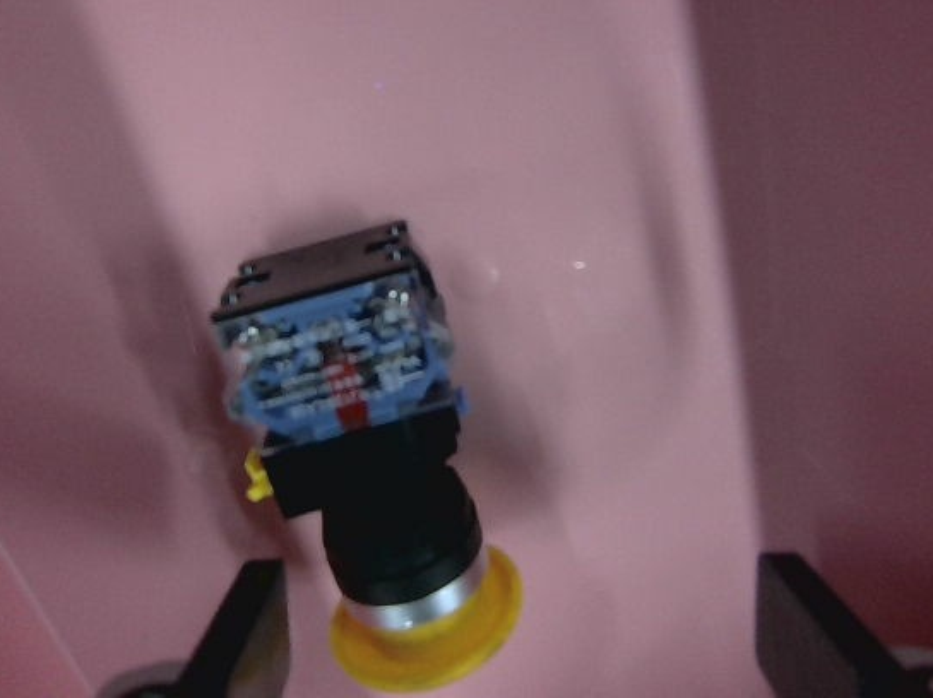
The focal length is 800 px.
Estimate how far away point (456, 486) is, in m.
0.145
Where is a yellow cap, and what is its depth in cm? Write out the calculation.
Position in the image: (437, 654)
Endpoints: (341, 664), (520, 595)
Size in the image = √((520 − 341)² + (664 − 595)²) = 192 px
Physical size ≈ 3.5 cm
Distance from the camera = focal length × physical size / size in the image = 800 × 3.5 / 192 = 14.6 cm
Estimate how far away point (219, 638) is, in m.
0.118
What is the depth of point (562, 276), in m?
0.154
